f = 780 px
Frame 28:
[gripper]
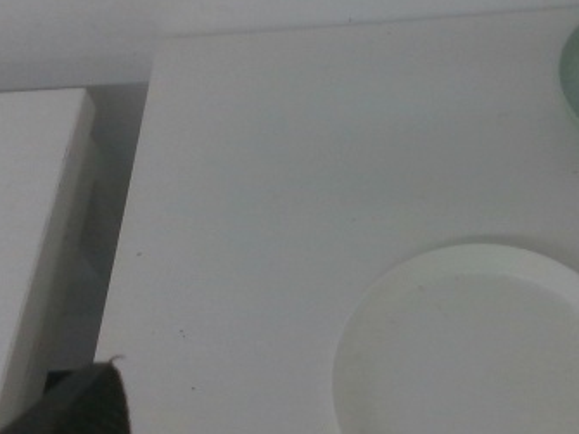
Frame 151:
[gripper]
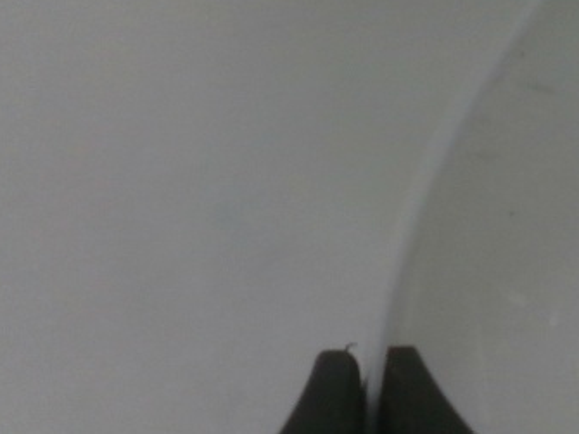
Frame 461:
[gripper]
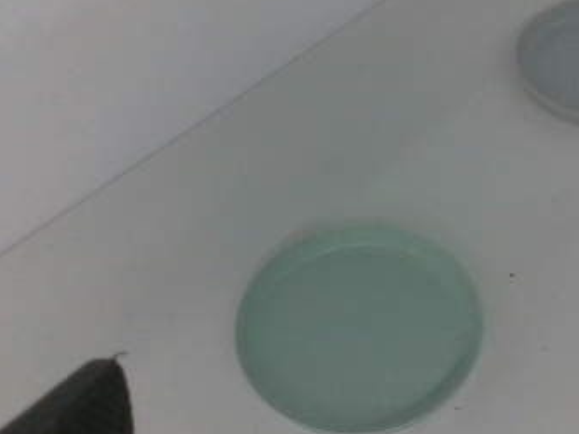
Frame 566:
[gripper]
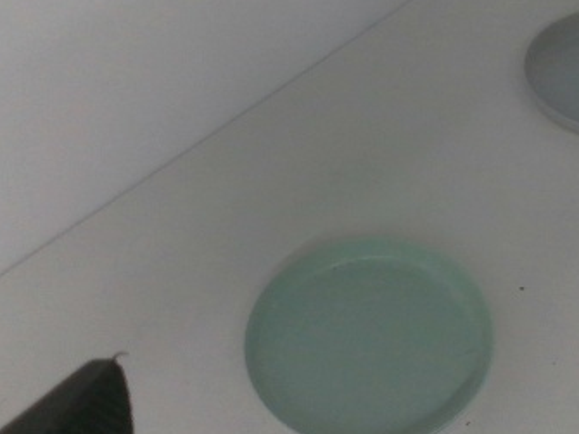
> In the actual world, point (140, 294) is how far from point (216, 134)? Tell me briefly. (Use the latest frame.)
Point (140, 294) and point (216, 134) are 199 millimeters apart.
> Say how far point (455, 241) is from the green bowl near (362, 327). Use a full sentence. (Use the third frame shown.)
The vector from point (455, 241) to the green bowl near (362, 327) has a length of 111 millimeters.
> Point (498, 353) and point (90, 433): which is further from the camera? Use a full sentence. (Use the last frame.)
Checking point (498, 353) against point (90, 433), the farther from the camera turns out to be point (498, 353).
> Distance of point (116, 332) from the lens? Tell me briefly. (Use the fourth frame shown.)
The distance from the camera to point (116, 332) is 659 millimeters.
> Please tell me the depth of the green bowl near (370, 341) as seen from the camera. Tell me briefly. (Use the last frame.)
The depth at the green bowl near (370, 341) is 599 millimeters.
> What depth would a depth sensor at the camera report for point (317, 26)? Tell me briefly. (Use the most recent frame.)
The depth at point (317, 26) is 808 millimeters.
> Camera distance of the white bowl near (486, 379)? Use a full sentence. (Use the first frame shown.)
The z-distance from the camera to the white bowl near (486, 379) is 473 millimeters.
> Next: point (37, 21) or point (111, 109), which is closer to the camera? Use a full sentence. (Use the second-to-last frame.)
Of point (37, 21) and point (111, 109), the shallower in depth is point (37, 21).
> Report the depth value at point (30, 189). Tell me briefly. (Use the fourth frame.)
Point (30, 189) is at a depth of 688 millimeters.
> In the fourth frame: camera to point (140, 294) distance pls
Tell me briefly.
Judging by eye, point (140, 294) is 682 millimeters from the camera.
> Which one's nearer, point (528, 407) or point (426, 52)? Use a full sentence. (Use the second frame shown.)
Between point (426, 52) and point (528, 407), the nearer to the camera turns out to be point (528, 407).
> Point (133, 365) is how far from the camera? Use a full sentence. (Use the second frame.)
From where the picture was taken, point (133, 365) is about 225 millimeters away.
